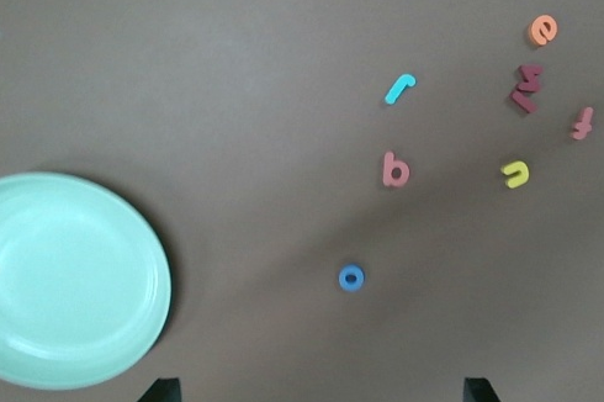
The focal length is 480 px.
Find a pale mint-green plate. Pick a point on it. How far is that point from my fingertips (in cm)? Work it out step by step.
Where the fingertips would meet: at (323, 388), depth ≈ 16.4 cm
Pale mint-green plate: at (63, 285), depth ≈ 43.1 cm
Ahead = object depth - fingertip depth = 43.1 - 16.4 = 26.7 cm
Right of the fingertips ≈ -25.4 cm
Down from the fingertips ≈ 0.8 cm
Straight-line distance = √(ahead² + right² + down²) = √(26.7² + (-25.4)² + 0.8²) = 36.9 cm
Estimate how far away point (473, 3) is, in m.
0.44
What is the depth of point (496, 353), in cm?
51.4
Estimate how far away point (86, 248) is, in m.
0.43
